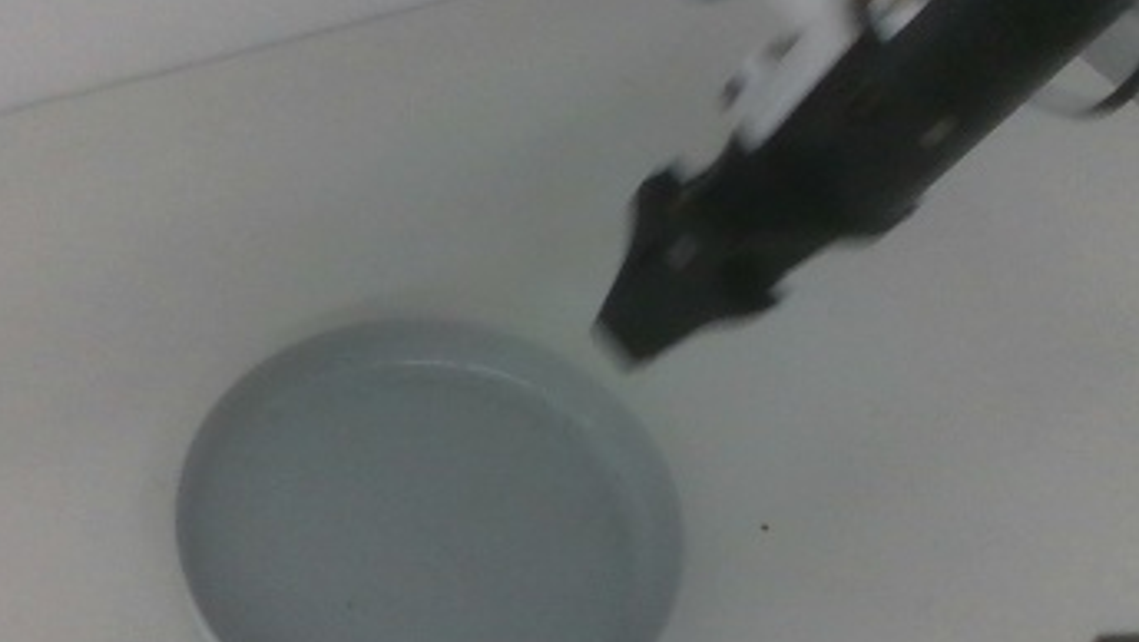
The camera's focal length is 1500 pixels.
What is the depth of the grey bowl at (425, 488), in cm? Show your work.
Real size ~ 19.0 cm
Edges: (180, 536), (680, 536)
Apparent size = 680 - 180 = 500 px
Distance = focal length * real size / apparent size = 1500 * 19.0 / 500 = 57.0 cm
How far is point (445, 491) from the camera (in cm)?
59.8
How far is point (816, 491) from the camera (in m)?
0.63
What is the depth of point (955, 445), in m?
0.66
